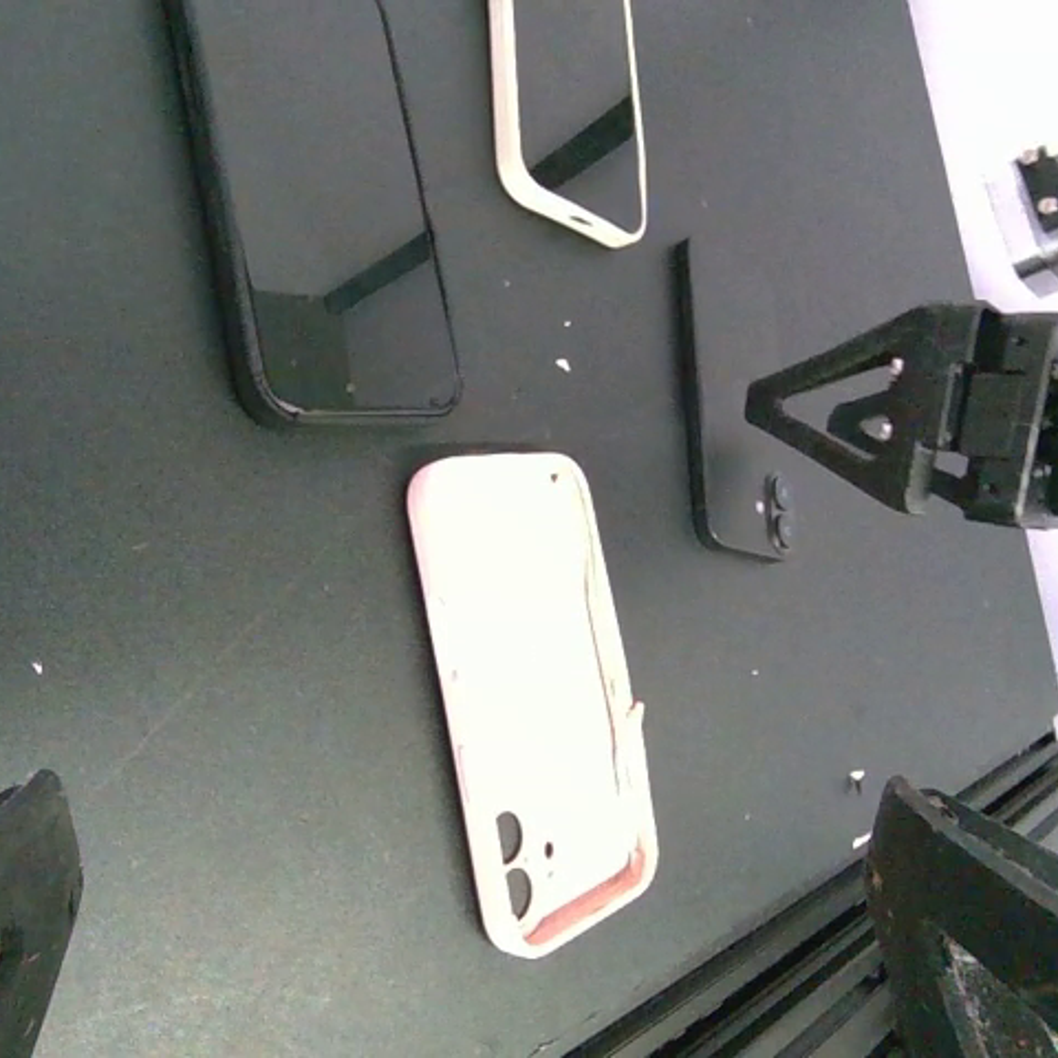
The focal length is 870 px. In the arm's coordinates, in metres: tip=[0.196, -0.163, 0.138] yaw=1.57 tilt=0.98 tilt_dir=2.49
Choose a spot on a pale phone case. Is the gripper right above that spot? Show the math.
Pale phone case: at (525, 638)
Where the gripper would land: (82, 801)
Offset right in the picture ~ 0.134 m
Offset up in the picture ~ 0.051 m
Picture right, in the arm's axes = (cos(yaw), sin(yaw)) = (cos(1.57), sin(1.57)) = (0.001, 1.000)
Picture up, in the arm's axes = (-sin(yaw), cos(yaw)) = (-1.000, 0.001)
Move = offset right * picture right + offset up * picture up = 0.134 * (0.001, 1.000) + 0.051 * (-1.000, 0.001) = (-0.051, 0.134) m
Target = tip + move = (0.196, -0.163) + (-0.051, 0.134) = (0.145, -0.029) m
Length of the move = sqrt((-0.051)**2 + 0.134**2) = 0.143 m
Lined up (within 0.02 m)? 0.143 >= 0.02, so no
